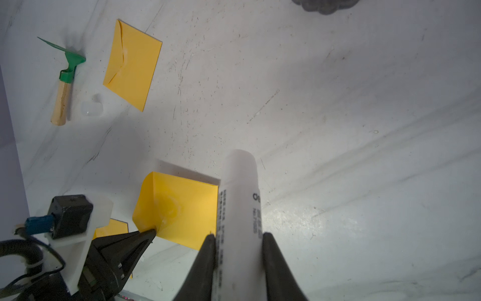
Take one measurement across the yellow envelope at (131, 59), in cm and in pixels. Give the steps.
Physical span: about 10.9 cm
Edges: (121, 96), (139, 31)
Span in pixels = sqrt((139 - 121)^2 + (96 - 31)^2) = 67 px
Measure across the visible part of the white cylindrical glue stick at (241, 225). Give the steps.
Physical span: about 2.3 cm
Edges: (216, 225), (261, 225)
Span in pixels = 261 - 216 = 45 px
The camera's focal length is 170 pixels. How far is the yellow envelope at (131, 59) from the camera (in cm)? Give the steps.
Distance = focal length * physical span / span in pixels = 170 * 10.9 / 67 = 27.7 cm
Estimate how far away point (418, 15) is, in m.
0.151
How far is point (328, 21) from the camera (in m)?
0.177
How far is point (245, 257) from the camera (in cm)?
7.3
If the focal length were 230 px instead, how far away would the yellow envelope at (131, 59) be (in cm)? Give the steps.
Distance = focal length * physical span / span in pixels = 230 * 10.9 / 67 = 37.4 cm
